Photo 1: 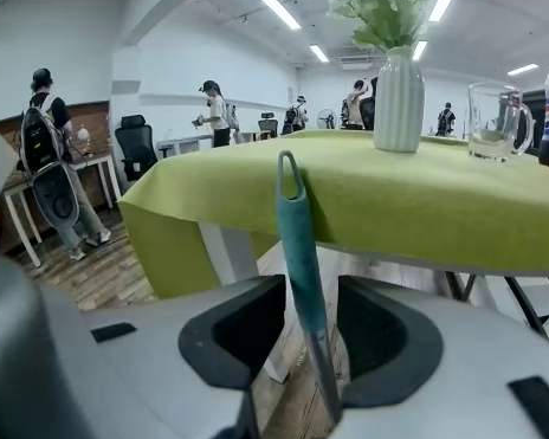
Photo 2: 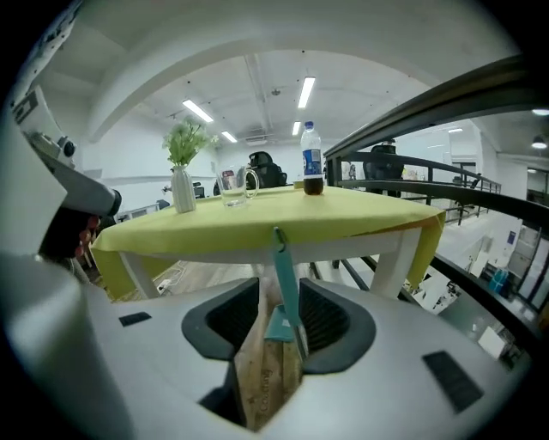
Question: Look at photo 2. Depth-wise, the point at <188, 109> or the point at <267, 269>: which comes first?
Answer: the point at <267, 269>

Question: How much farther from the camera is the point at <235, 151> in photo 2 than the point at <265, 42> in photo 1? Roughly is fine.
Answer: 2416 millimetres

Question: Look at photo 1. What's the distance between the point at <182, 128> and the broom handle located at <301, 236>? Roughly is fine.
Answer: 3511 millimetres

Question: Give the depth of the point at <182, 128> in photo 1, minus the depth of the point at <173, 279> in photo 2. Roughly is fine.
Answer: 1728 millimetres

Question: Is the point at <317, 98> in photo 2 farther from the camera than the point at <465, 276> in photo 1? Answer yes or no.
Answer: yes

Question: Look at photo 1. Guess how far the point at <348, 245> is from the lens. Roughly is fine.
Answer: 96 millimetres

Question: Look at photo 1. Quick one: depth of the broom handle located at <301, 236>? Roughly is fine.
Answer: 105 millimetres

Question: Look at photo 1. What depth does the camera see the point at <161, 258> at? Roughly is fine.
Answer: 229 millimetres

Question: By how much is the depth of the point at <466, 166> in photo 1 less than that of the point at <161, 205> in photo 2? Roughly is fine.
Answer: 2553 millimetres

